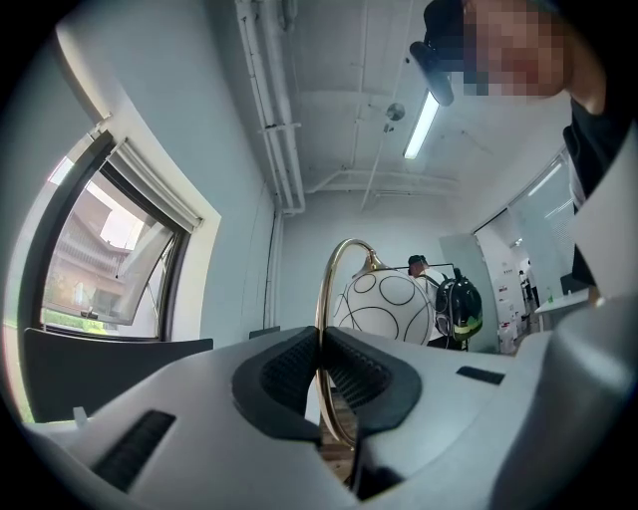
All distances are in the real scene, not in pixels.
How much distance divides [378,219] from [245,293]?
236.6 cm

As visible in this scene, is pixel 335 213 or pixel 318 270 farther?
pixel 335 213

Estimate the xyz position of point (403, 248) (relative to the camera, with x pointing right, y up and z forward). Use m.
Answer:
(1.428, 0.102, 2.356)

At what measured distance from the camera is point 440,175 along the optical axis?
7.732 feet

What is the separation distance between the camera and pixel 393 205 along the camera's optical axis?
266.2 cm

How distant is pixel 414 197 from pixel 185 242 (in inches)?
143.47

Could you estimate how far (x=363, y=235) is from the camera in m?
2.44

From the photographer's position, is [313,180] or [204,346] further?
[313,180]

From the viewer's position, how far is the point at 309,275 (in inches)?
86.10

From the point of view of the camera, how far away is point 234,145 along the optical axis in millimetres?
974

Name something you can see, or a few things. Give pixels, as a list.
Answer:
- thin brass stem [319,308]

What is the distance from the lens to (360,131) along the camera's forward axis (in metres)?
1.80

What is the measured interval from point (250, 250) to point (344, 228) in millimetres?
1598

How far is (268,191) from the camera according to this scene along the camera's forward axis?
1.88 m

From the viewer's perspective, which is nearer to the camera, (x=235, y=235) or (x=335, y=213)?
(x=235, y=235)

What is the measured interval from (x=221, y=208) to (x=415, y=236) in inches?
111.43

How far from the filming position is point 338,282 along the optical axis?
7.125 ft

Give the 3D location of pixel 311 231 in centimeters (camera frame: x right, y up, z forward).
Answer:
(-12.3, 37.8, 244.3)
